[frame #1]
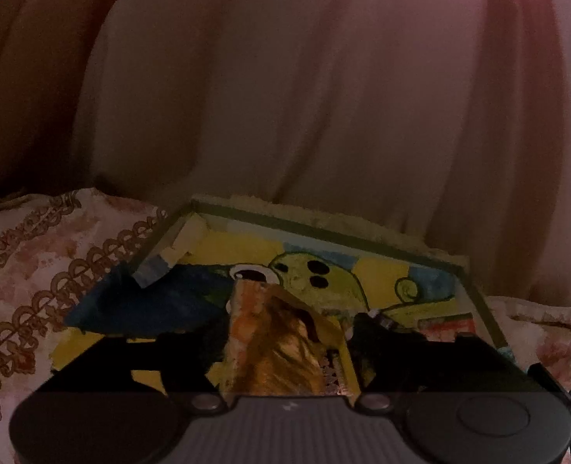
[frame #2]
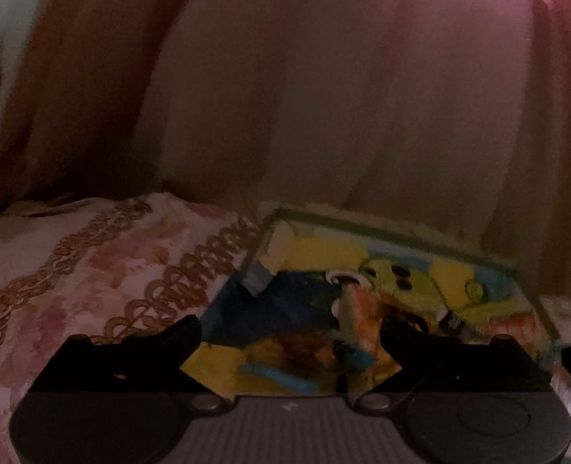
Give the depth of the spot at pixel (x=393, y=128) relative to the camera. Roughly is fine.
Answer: 37 cm
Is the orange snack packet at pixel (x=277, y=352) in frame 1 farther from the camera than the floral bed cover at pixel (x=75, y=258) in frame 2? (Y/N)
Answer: N
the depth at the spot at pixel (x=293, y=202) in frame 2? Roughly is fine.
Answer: 47 cm
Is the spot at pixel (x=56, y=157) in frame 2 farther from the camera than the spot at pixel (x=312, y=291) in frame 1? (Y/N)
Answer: Y
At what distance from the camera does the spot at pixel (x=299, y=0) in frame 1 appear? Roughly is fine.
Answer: 30 cm
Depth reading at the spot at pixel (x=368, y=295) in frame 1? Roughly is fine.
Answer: 29 cm
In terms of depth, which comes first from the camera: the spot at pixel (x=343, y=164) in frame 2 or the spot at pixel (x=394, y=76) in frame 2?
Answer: the spot at pixel (x=394, y=76) in frame 2
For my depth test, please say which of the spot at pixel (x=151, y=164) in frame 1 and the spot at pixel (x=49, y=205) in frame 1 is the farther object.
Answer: the spot at pixel (x=151, y=164) in frame 1
